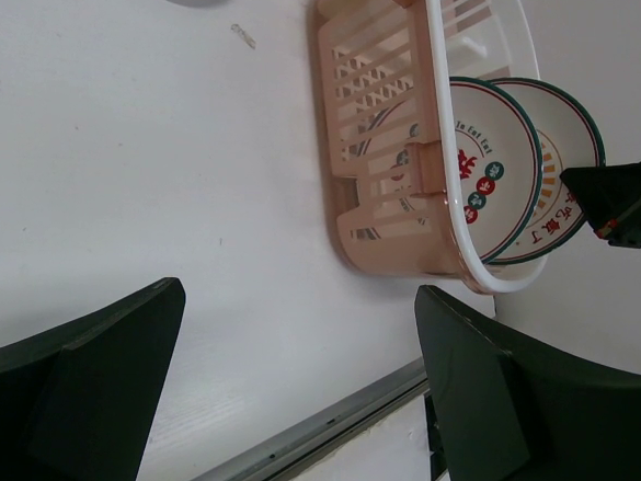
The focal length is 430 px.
Operator: how far pixel (69, 63) from pixel (99, 431)
(Unit: centimeters) A rough figure will do. Format: JSON
Robot: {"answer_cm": 29}
Operator: please estimate depth for pixel (99, 431)
(Unit: centimeters) A rough figure will do. Format: JSON
Robot: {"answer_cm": 9}
Operator: distance from camera to pixel (91, 477) in centimeters? A rough figure will do. Format: JSON
Robot: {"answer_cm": 9}
